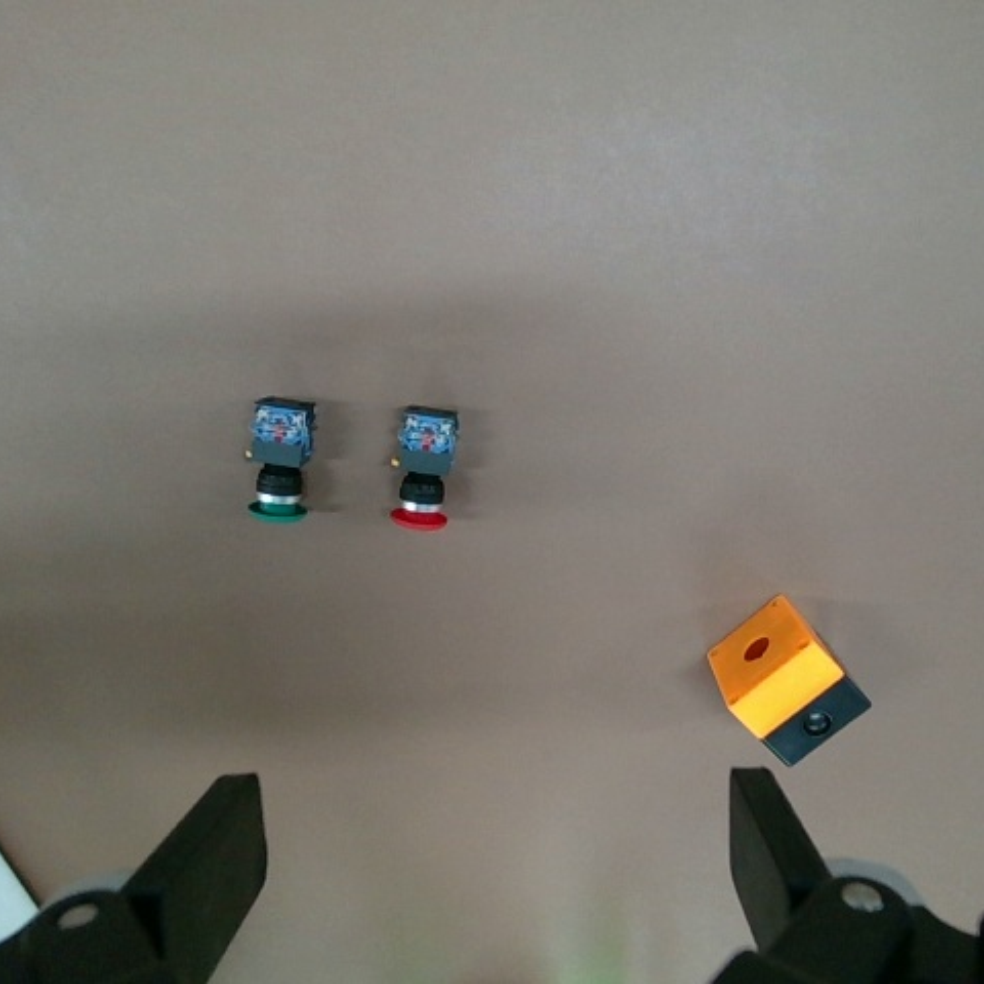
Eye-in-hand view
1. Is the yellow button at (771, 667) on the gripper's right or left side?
Right.
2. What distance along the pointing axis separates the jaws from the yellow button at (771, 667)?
~34.7 centimeters.
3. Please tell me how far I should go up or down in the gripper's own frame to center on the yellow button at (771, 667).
Down by 9.4 centimeters.
